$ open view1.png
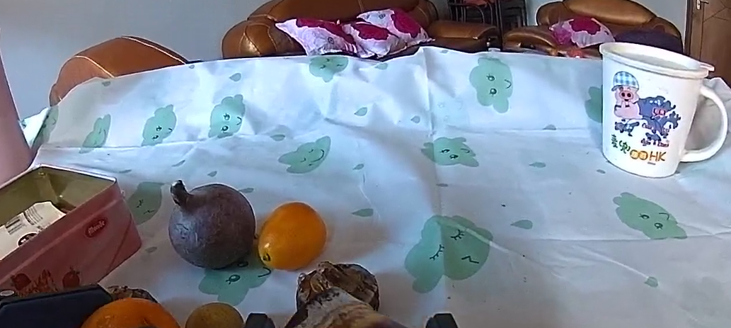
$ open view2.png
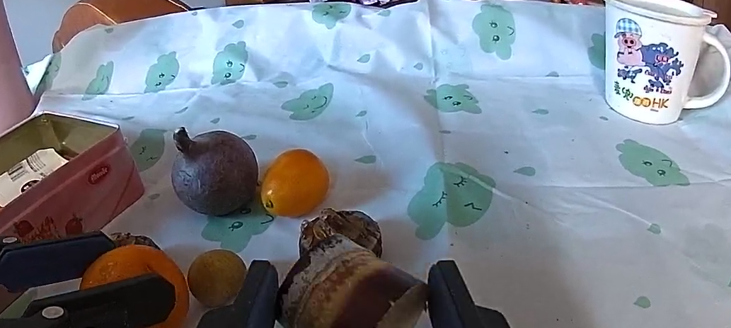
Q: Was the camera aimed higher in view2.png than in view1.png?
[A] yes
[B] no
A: [B]
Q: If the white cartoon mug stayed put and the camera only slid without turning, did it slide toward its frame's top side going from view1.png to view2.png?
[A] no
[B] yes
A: [A]
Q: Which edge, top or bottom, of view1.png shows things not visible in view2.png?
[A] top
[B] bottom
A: [A]
